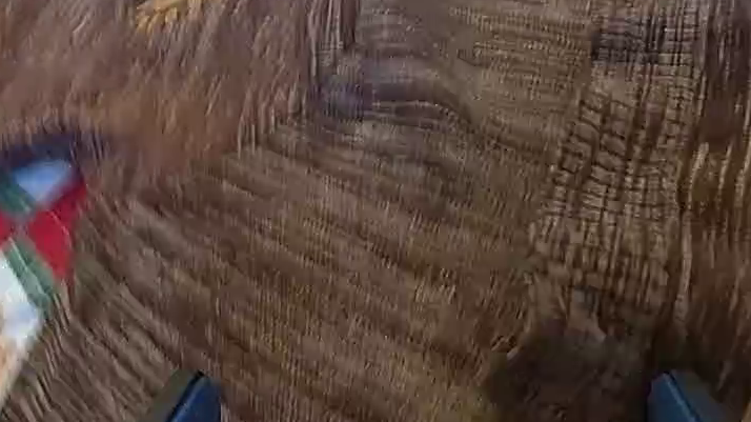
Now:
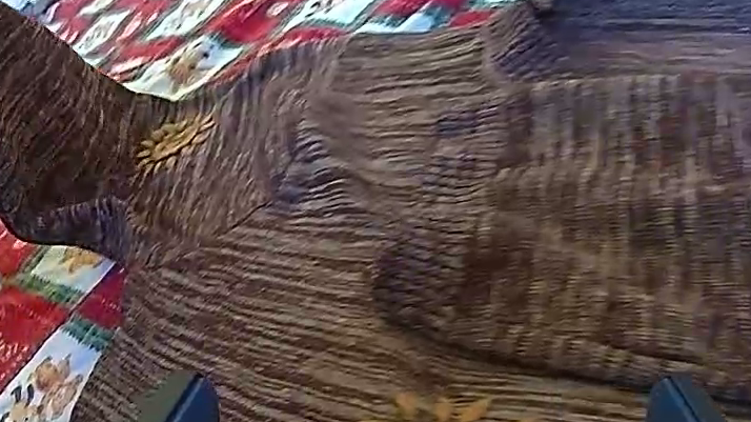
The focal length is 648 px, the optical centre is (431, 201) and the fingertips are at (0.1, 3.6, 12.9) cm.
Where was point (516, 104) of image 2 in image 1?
[725, 32]
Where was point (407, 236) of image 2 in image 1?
[536, 242]
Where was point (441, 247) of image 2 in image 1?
[596, 282]
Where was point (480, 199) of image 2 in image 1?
[666, 194]
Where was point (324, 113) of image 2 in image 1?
out of view
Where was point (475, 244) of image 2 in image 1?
[658, 287]
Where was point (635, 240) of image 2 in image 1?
out of view
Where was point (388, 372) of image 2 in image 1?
out of view
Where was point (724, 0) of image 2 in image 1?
out of view
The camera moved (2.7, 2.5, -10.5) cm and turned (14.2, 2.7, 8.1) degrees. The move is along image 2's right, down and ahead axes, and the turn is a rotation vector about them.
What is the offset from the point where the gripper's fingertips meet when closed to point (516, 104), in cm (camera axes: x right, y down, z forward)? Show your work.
In image 1: (725, 32)
Lens distortion: too large to triangulate
Estimated depth ≈ 25.6 cm
Right of the camera = (x - centre x) · depth / focal length = (516 - 431) · 25.6 / 648 = 3.4 cm
Down from the camera = (y - centre y) · depth / focal length = (104 - 201) · 25.6 / 648 = -3.8 cm
From the fingertips = (right, down, depth) - fingertips = (3.4, -3.8, 25.6) - (0.1, 3.6, 12.9) = (3.3, -7.4, 12.7) cm
Is that point where the fingertips would close? no
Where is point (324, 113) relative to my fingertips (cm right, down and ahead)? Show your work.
In image 1: out of view, so can't triangulate
Estimated depth ≈ 29.6 cm
Right of the camera = (x - centre x) · depth / focal length = (324 - 431) · 29.6 / 648 = -4.9 cm
Down from the camera = (y - centre y) · depth / focal length = (113 - 201) · 29.6 / 648 = -4.0 cm
From the fingertips = (right, down, depth) - fingertips = (-4.9, -4.0, 29.6) - (0.1, 3.6, 12.9) = (-5.0, -7.6, 16.7) cm
Is that point where the fingertips would close? no
